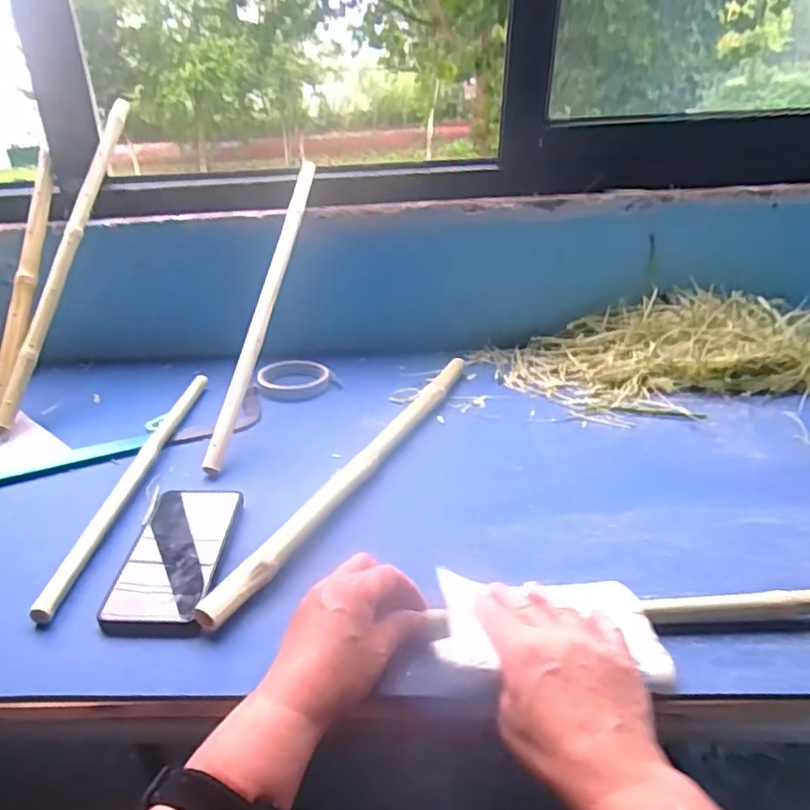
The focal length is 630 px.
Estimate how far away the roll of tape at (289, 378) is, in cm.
80.4
